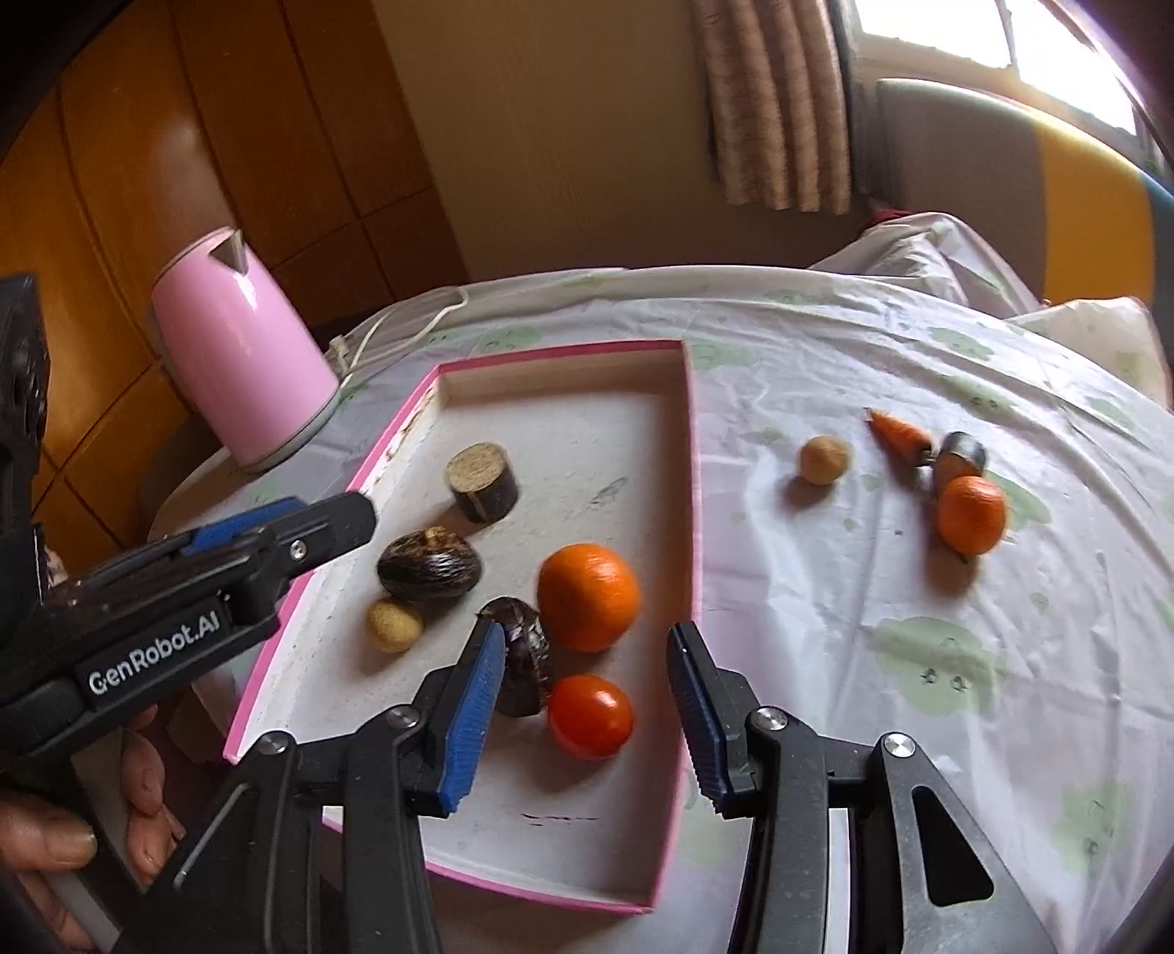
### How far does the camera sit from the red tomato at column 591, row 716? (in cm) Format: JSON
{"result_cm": 13.5}

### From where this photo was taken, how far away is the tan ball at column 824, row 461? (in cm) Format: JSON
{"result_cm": 20.3}

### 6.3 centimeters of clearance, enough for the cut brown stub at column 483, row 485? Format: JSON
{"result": true}

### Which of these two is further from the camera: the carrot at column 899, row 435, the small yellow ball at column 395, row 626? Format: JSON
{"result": "carrot"}

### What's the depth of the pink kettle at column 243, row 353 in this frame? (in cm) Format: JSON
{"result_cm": 30.8}

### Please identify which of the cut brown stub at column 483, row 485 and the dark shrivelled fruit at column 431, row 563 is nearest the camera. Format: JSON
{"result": "dark shrivelled fruit"}

